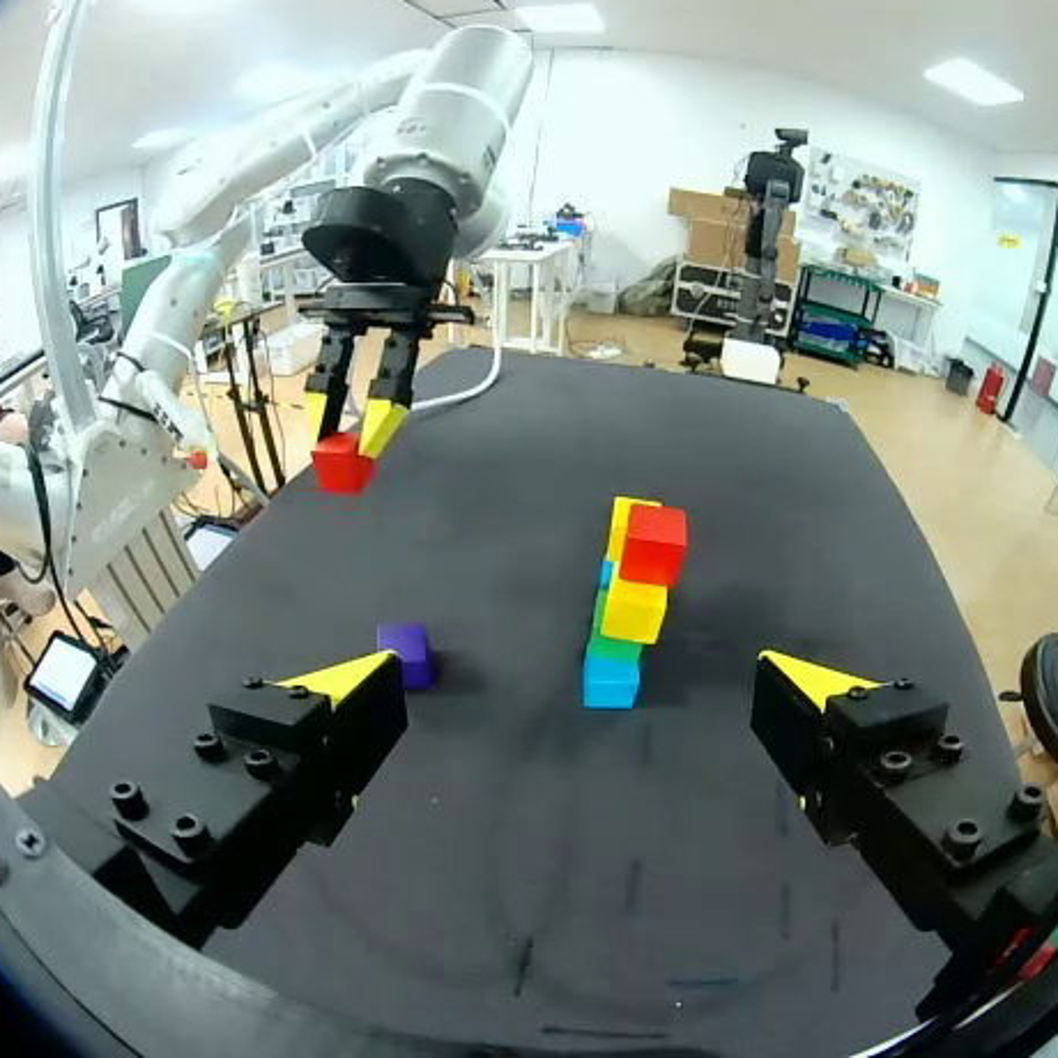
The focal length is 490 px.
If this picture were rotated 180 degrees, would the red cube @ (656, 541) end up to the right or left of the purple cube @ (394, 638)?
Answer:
left
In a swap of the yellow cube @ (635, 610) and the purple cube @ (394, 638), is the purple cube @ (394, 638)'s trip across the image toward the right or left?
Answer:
right
